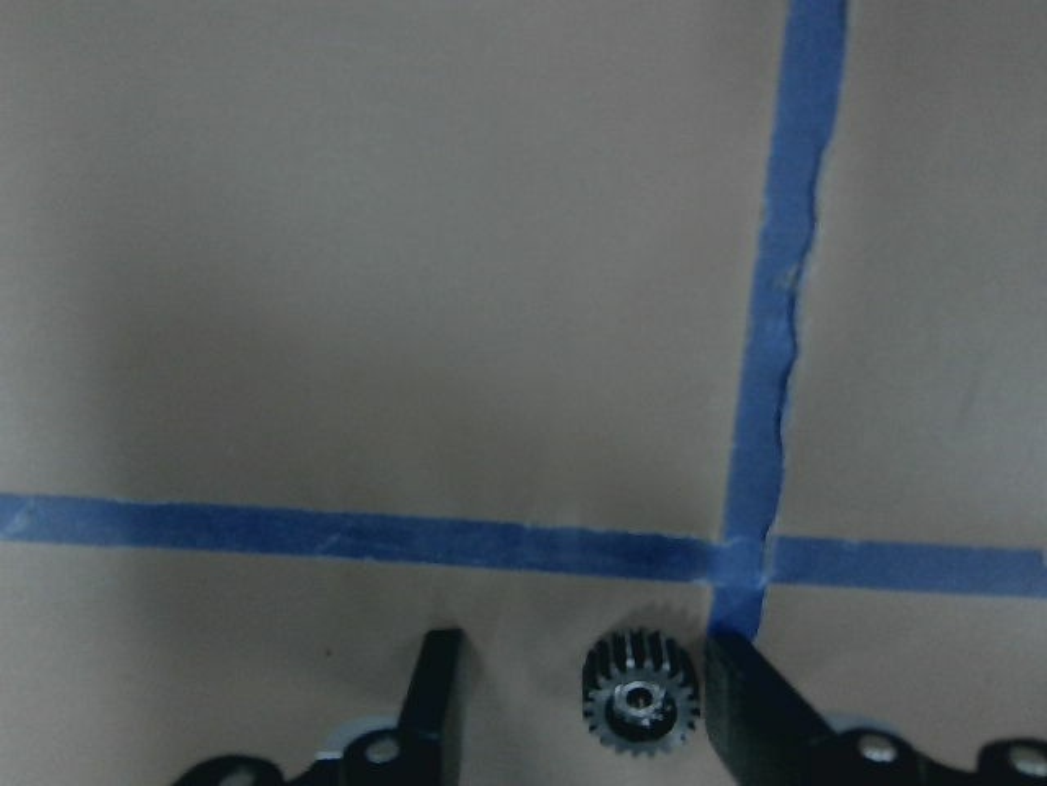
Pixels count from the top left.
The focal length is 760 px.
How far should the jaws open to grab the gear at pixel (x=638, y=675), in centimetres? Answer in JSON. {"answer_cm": 2.2}
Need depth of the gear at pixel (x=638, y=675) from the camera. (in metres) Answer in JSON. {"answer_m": 0.140}
